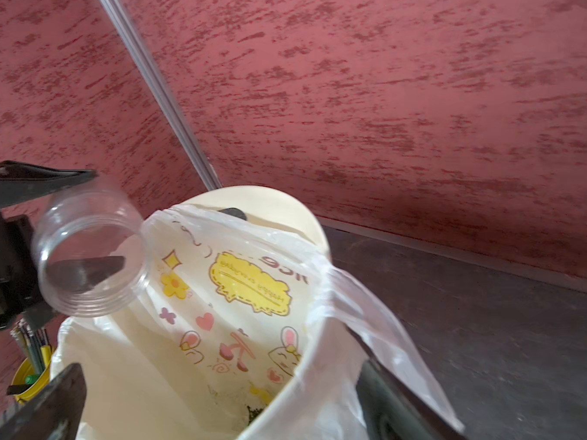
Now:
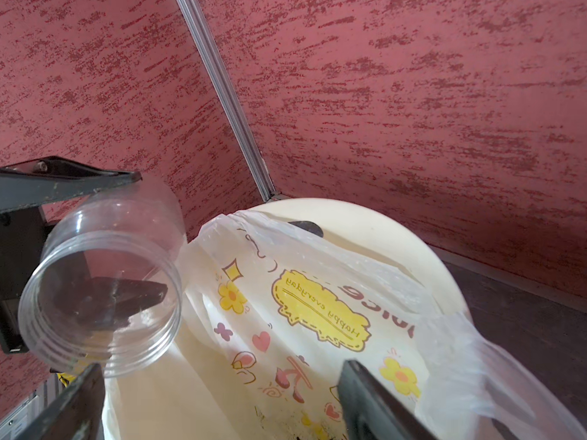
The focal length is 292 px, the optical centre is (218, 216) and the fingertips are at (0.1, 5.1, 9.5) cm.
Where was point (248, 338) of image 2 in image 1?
[192, 320]
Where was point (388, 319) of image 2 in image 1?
[300, 280]
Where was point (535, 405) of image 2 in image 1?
[365, 307]
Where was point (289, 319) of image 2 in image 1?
[226, 297]
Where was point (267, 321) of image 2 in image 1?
[207, 301]
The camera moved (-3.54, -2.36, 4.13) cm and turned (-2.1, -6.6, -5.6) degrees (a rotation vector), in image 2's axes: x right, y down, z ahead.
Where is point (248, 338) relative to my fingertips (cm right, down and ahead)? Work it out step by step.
Match in image 1: (192, 320)
Lens distortion: small
Without the rotation = (192, 320) rotated by (2.1, 6.6, 5.6) degrees = (216, 306)
Disparity in x = 216 - 248 = -32 px
Pixels from centre = 216 - 218 = -2 px
Depth = (focal length * move right - pixels from centre * move ahead) / disparity = (292 * (-3.54) - (-2) * 4.13) / (-32) = (-1033.68 - (-8.26)) / (-32) = -1025.42 / (-32) = 32.0 cm
Right of the camera ≈ 3.2 cm
Down from the camera ≈ 12.5 cm
Offset = (right, down, depth) - fingertips = (3.2, 12.5, 32.0) - (0.1, 5.1, 9.5) = (3.1, 7.4, 22.5) cm
Would closing now pinch that exact spot? no
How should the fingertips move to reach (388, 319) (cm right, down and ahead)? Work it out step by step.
Match in image 1: (300, 280)
Lens distortion: small
Without the rotation = (300, 280) rotated by (2.1, 6.6, 5.6) degrees = (330, 281)
Disparity in x = 330 - 388 = -58 px
Pixels from centre = 330 - 218 = 112 px
Depth = (focal length * move right - pixels from centre * move ahead) / disparity = (292 * (-3.54) - 112 * 4.13) / (-58) = (-1033.68 - 462.56) / (-58) = -1496.24 / (-58) = 25.8 cm
Right of the camera ≈ 15.1 cm
Down from the camera ≈ 8.5 cm
Offset = (right, down, depth) - fingertips = (15.1, 8.5, 25.8) - (0.1, 5.1, 9.5) = (15.0, 3.4, 16.3) cm
Would closing now pinch that exact spot? no
